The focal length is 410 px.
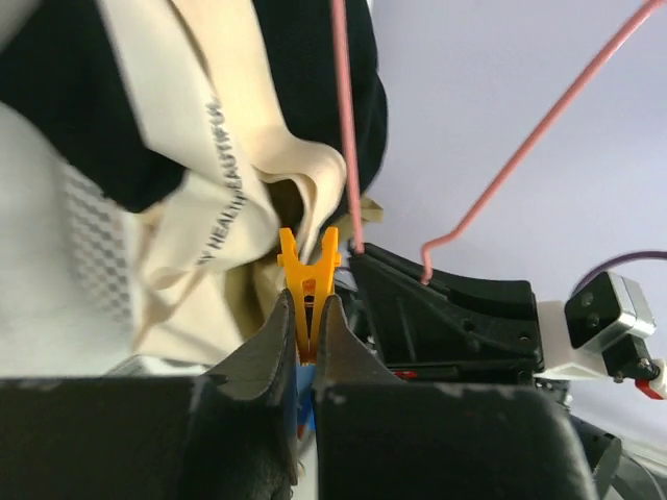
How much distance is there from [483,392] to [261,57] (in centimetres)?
20.0

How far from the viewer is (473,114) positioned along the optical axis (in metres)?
0.672

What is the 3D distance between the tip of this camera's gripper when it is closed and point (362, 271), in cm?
10.5

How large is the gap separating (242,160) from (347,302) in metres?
0.328

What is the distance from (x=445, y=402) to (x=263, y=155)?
19.8 centimetres

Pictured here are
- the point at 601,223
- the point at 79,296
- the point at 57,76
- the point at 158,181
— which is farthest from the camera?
the point at 601,223

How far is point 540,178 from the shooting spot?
665mm

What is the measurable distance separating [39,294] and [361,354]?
258 millimetres

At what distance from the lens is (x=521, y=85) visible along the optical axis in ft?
2.075

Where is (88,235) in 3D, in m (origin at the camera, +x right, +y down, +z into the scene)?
(-0.142, -0.011, 0.238)

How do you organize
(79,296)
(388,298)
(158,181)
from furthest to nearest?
(79,296) > (388,298) > (158,181)

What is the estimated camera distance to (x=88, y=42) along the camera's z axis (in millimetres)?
144

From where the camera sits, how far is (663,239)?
0.622 m

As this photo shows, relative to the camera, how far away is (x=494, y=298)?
0.848ft

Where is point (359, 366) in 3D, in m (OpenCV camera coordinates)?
(0.006, 0.022, 0.082)

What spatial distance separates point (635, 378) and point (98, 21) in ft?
1.003

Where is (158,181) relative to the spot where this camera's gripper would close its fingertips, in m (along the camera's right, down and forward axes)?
(-0.073, -0.050, 0.035)

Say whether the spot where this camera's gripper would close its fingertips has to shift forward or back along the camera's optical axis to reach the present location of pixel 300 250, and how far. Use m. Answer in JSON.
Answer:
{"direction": "forward", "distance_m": 0.081}

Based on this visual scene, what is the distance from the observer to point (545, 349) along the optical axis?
0.249m

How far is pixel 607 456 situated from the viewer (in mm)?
249

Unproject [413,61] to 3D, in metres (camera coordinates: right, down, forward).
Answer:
(0.137, -0.322, 0.680)

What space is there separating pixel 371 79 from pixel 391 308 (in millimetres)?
151

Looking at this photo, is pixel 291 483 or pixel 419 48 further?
pixel 419 48

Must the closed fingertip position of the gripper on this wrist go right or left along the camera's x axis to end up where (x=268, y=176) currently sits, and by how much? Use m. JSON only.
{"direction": "left", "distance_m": 0.028}

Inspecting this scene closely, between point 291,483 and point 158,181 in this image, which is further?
point 158,181

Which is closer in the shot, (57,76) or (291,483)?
(291,483)

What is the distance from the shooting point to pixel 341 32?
23.1cm
